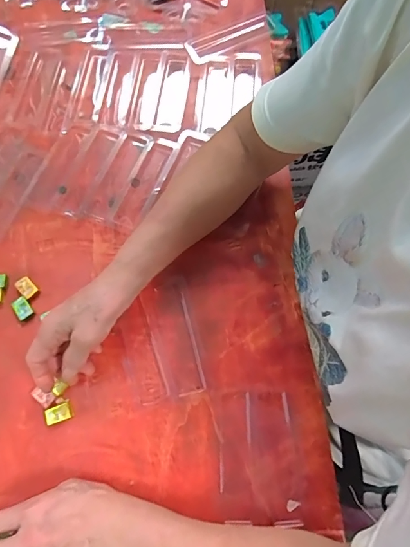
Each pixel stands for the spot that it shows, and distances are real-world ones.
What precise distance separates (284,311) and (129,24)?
1.559ft

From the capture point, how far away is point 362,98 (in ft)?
0.95

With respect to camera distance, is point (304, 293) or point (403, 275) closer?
point (403, 275)

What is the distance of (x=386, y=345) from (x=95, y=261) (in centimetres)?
33.0

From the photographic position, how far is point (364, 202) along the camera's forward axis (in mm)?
298

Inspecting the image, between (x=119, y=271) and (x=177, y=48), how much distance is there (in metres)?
0.38

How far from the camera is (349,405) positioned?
335 millimetres

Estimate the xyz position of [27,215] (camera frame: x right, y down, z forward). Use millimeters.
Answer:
(-224, -73, 481)

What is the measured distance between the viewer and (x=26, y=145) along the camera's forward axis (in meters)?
0.51

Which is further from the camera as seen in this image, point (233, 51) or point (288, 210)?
point (233, 51)

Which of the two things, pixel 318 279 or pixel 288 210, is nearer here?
pixel 318 279

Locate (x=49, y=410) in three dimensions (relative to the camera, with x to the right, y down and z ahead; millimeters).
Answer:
(-166, 146, 410)

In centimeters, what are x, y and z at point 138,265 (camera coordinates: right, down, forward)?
(-6.5, -0.8, 37.7)

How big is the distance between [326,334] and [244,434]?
139 mm

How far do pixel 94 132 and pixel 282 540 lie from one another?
0.50m

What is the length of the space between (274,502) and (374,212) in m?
0.29

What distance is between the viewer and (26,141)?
20.18 inches

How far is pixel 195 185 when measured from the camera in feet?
1.27

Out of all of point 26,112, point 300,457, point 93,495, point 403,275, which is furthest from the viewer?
point 26,112

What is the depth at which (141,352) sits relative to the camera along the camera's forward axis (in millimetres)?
432

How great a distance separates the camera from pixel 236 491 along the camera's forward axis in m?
0.39

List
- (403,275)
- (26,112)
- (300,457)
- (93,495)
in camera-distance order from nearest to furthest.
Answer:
(403,275) → (93,495) → (300,457) → (26,112)

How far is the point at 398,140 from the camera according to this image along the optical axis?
257 millimetres
